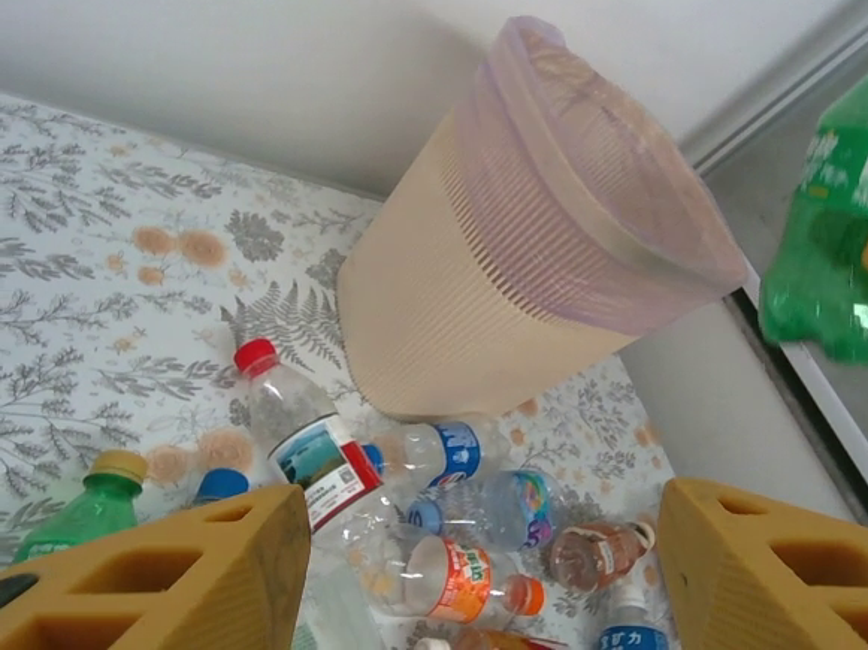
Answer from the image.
Input: Would translating the blue label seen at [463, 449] in the image's +x direction increase its horizontal distance from the gripper? Write 1 for yes and 0 for no.
Output: 0
Input: Hey, the gripper's getting a bit close to the green bottle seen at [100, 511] — which way should it scoot sideways to back off?
Output: right
Input: Destination is the blue label. Moving the green bottle there: closer to the camera or farther from the camera?
Output: farther
